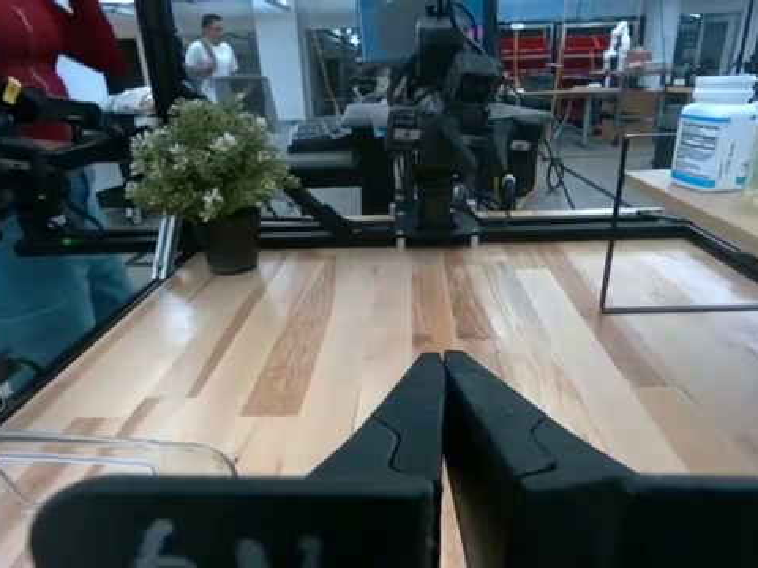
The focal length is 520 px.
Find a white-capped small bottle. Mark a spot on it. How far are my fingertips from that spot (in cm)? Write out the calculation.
Where the fingertips would meet: at (441, 374), depth ≈ 10.9 cm
White-capped small bottle: at (719, 117), depth ≈ 37.4 cm
Forward = object depth - fingertip depth = 37.4 - 10.9 = 26.5 cm
Right of the fingertips ≈ 23.0 cm
Down from the fingertips ≈ -14.3 cm
Total distance = √(forward² + right² + down²) = √(26.5² + 23.0² + (-14.3)²) = 37.9 cm
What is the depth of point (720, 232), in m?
0.331
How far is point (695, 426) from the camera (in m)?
0.366
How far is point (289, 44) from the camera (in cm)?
332.9
